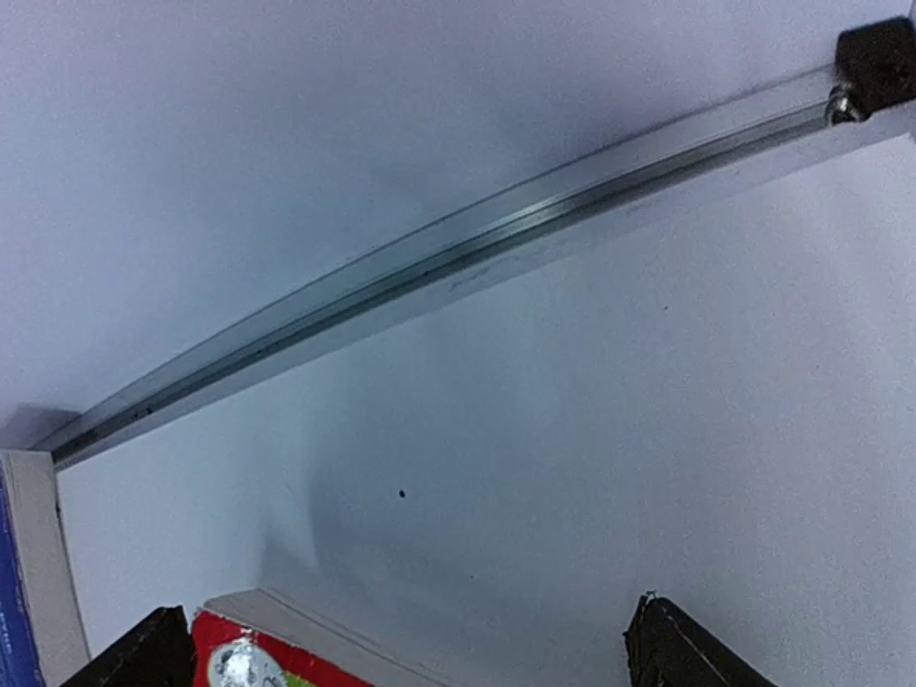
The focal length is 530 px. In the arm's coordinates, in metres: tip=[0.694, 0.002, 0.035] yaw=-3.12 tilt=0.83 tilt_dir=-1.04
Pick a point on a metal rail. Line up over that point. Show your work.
Metal rail: at (438, 248)
Where the gripper would land: (476, 609)
Offset right in the image: about -0.012 m
Offset up in the image: about 0.104 m
Image right, in the arm's axes = (cos(yaw), sin(yaw)) = (cos(-3.12), sin(-3.12)) = (-1.000, -0.022)
Image up, in the arm's axes = (-sin(yaw), cos(yaw)) = (0.022, -1.000)
Move = offset right * image right + offset up * image up = -0.012 * (-1.000, -0.022) + 0.104 * (0.022, -1.000) = (0.014, -0.104) m
Target = tip + move = (0.694, 0.002) + (0.014, -0.104) = (0.708, -0.102) m
Distance to move = sqrt(0.014^2 + (-0.104)^2) = 0.105 m
Already lined up (within 0.02 m)? 0.105 >= 0.02, so no
